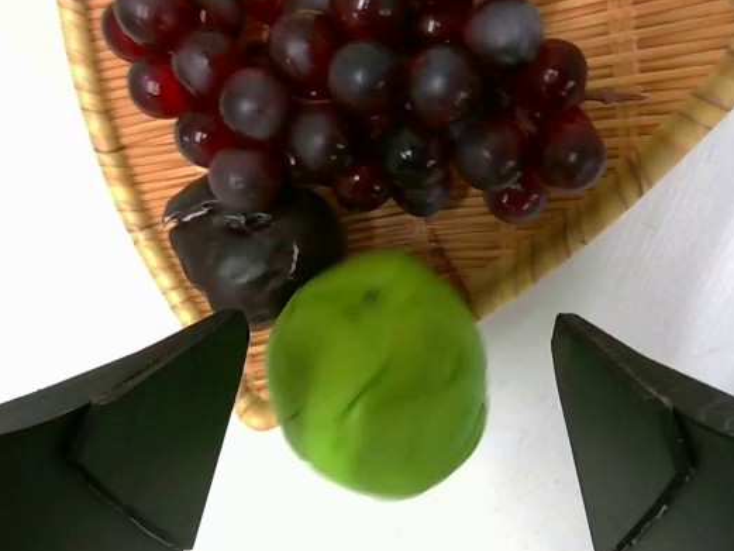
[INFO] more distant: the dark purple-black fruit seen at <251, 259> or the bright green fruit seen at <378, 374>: The dark purple-black fruit
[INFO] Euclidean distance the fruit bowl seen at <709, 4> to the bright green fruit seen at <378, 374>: 5 inches
